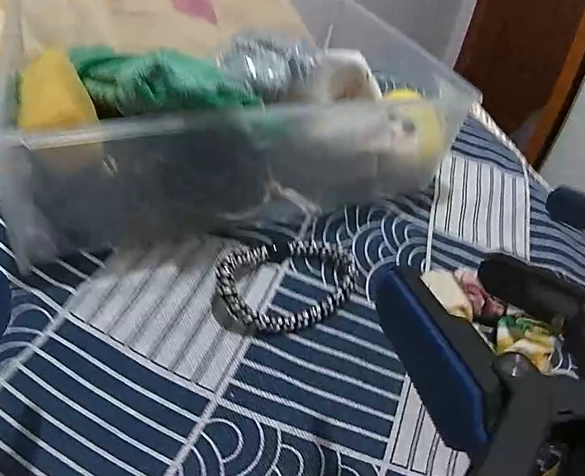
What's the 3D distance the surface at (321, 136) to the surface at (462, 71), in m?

Best guess: 2.378m.

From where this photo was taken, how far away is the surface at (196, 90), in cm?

14.8cm from the camera.

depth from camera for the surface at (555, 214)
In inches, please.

The surface at (555, 214) sits about 8.4in away.

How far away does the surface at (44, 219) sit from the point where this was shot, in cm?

It's about 16.1cm away.

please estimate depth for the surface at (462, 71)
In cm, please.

The camera is 222.2cm from the surface at (462, 71).

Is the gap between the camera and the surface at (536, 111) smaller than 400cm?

yep

